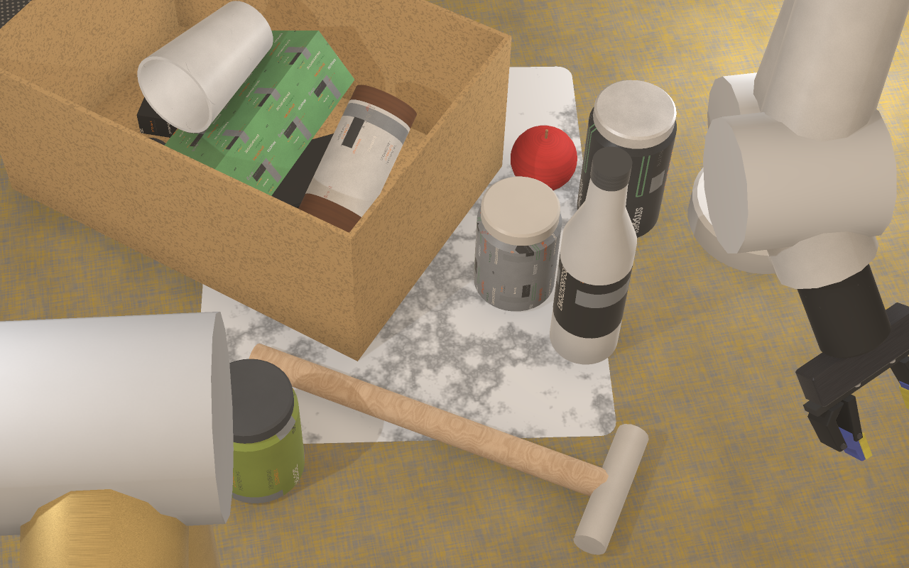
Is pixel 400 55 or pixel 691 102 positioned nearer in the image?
pixel 400 55

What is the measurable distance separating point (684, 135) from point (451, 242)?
266 mm

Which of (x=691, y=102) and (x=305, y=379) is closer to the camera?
(x=305, y=379)

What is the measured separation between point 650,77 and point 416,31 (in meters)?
0.28

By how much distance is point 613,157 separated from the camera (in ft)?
3.64

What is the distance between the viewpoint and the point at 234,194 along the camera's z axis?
1177mm

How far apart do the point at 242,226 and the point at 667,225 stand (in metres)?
0.41

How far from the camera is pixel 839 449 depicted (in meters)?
1.09

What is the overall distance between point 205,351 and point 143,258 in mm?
691

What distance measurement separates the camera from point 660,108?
126.6cm

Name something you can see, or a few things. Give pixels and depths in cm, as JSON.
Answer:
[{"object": "cup", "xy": [209, 62], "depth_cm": 123.7}, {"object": "hammer", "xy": [486, 442], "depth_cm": 120.0}]

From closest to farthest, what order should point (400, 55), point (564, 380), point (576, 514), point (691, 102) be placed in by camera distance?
point (576, 514), point (564, 380), point (400, 55), point (691, 102)

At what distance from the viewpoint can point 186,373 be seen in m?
0.66

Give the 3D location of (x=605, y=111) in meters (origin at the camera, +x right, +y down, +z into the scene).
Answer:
(0.129, -0.147, 1.262)

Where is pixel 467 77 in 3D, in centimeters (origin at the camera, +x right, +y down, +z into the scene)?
(1.2, -18.7, 133.5)

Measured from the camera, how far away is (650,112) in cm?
126.3

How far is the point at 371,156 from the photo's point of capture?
128.9 cm

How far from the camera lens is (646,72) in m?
1.49
